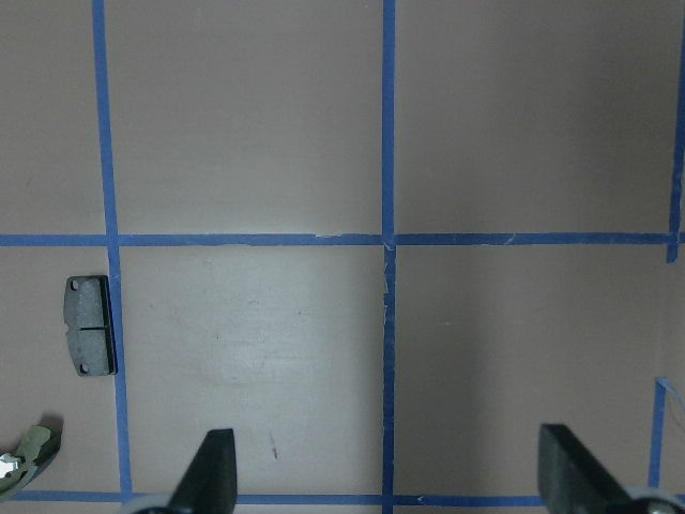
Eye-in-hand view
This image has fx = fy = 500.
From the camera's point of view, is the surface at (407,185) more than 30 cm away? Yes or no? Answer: Yes
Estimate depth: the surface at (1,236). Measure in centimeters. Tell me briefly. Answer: The distance from the camera to the surface at (1,236) is 43.4 cm.
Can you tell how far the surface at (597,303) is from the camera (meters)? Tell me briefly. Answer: The surface at (597,303) has a depth from the camera of 0.432 m.
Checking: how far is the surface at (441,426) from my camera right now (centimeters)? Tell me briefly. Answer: Measured from the camera, the surface at (441,426) is 44.7 cm away.
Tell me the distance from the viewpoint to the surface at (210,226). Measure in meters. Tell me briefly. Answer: The surface at (210,226) appears at a camera distance of 0.430 m.
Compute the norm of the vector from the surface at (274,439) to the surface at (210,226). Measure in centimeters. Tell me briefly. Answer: The Euclidean distance from the surface at (274,439) to the surface at (210,226) measures 20.0 cm.
